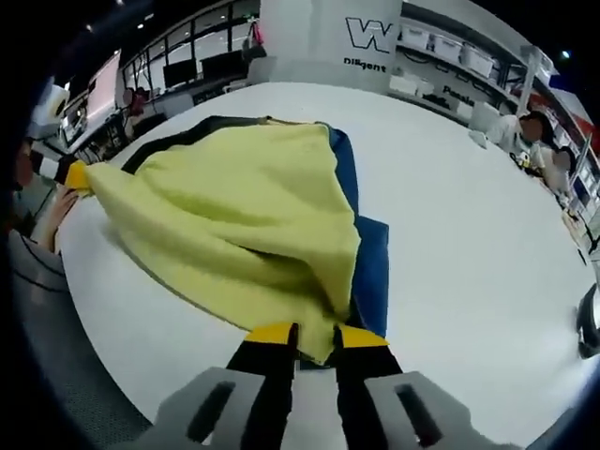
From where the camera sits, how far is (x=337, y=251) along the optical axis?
4.84 inches

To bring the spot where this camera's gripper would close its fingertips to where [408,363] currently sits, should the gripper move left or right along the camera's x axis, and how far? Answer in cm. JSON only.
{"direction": "right", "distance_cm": 5.6}

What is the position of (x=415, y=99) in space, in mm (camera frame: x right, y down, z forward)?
(986, -1265, 1344)

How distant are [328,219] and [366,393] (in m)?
0.118

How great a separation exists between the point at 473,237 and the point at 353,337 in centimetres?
20.2

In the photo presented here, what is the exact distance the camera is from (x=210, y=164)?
21.7 cm

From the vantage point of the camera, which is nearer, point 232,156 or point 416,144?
point 232,156

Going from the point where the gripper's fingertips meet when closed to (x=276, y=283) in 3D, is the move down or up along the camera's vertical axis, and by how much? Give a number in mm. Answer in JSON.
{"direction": "up", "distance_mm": 21}

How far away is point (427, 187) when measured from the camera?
233mm

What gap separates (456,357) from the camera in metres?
0.100

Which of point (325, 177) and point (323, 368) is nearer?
point (323, 368)

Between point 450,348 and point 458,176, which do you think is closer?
point 450,348

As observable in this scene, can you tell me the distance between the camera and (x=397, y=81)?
131.1 cm

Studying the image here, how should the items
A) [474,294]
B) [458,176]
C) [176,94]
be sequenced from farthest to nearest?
[176,94], [458,176], [474,294]

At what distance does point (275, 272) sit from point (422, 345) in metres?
0.121

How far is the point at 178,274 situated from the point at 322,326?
118mm

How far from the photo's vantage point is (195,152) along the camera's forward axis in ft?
0.802

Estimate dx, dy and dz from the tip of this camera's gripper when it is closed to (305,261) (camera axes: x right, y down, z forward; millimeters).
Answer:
(-15, -38, 0)

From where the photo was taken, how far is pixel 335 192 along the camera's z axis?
158mm

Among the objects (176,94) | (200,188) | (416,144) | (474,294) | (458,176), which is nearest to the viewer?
(474,294)

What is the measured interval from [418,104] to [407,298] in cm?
229.1

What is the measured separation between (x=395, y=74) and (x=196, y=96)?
2.065m

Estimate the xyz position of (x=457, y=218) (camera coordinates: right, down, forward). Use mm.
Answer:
(185, -20, 199)

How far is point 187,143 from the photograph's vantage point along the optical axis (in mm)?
279

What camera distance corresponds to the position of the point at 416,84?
128.6 cm

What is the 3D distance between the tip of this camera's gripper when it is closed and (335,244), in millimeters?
49

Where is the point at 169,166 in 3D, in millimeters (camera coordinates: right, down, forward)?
(-194, -94, 209)
